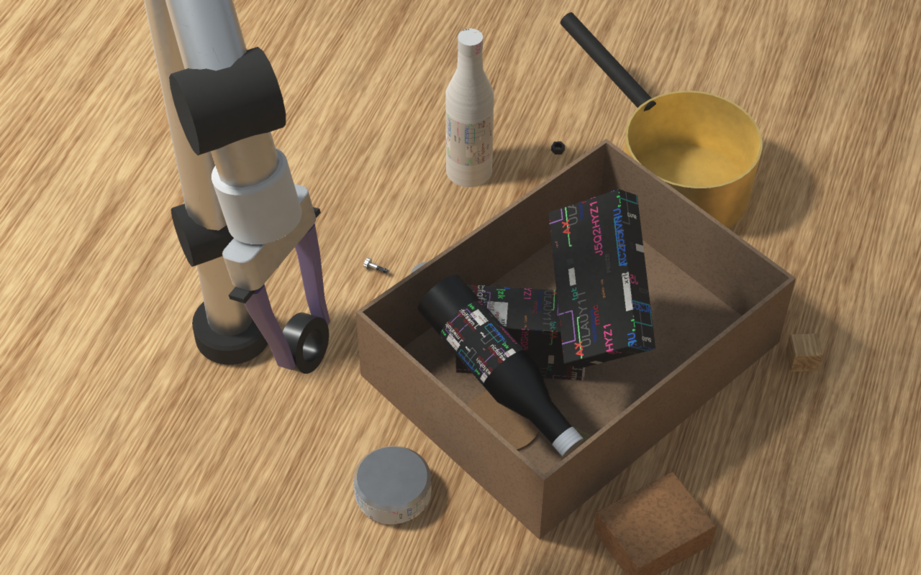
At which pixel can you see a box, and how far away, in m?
[601,279], 1.765 m

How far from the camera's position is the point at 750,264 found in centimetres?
187.4

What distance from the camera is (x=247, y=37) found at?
2260 millimetres

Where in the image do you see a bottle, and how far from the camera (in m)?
[469,115], 1.980 m

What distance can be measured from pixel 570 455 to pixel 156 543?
1.512 feet

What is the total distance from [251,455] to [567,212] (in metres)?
0.449

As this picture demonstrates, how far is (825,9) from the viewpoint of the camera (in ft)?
7.547

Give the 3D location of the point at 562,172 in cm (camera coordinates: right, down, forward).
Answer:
(12.2, -13.8, 193.3)

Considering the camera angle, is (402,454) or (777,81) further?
(777,81)

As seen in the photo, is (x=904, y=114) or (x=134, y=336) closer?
(x=134, y=336)

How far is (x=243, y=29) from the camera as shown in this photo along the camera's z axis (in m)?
2.271

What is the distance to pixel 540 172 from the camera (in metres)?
2.098

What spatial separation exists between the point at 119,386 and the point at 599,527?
58.4 cm

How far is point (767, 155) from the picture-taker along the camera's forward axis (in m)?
2.118

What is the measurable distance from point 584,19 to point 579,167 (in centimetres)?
40.8

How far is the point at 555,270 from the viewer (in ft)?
5.934

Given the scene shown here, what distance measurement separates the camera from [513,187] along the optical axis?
208.1 centimetres

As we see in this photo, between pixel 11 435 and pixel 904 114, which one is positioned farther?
pixel 904 114

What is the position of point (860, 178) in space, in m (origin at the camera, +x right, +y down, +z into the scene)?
(0.519, -0.141, 2.092)
